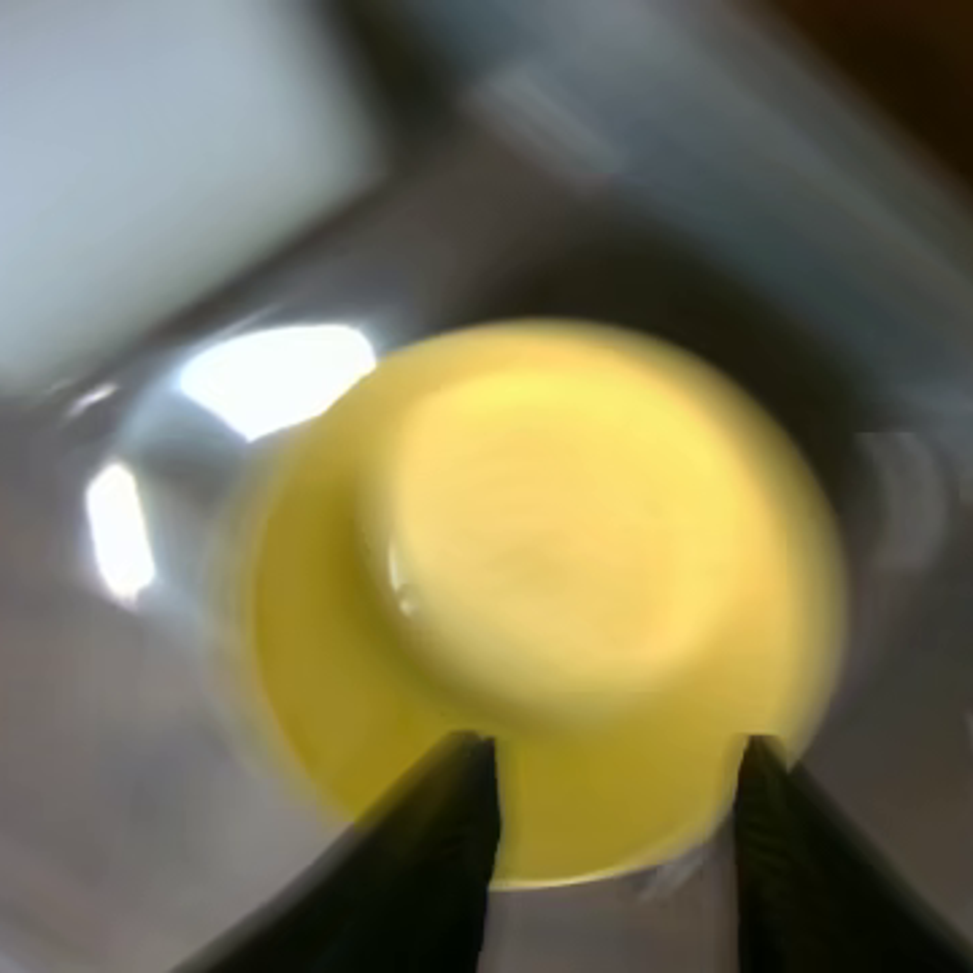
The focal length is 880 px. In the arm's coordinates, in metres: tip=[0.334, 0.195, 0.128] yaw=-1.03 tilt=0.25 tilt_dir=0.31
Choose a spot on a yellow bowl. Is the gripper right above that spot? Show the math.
Yellow bowl: pixel (544, 566)
Where the gripper would land: (579, 538)
Error right in the image ≈ -0.009 m
Error up in the image ≈ -0.007 m
Image right, in the arm's axes = (cos(yaw), sin(yaw)) = (cos(-1.03), sin(-1.03)) = (0.515, -0.857)
Image up, in the arm's axes = (-sin(yaw), cos(yaw)) = (0.857, 0.515)
Move = error right × image right + error up × image up = -0.009 × (0.515, -0.857) + (-0.007) × (0.857, 0.515) = (-0.011, 0.004) m
New position = tip + move = (0.334, 0.195) + (-0.011, 0.004) = (0.323, 0.199) m
Length of the move = √((-0.011)² + 0.004²) = 0.012 m
Lined up (within 0.02 m)? 0.012 < 0.02, so yes
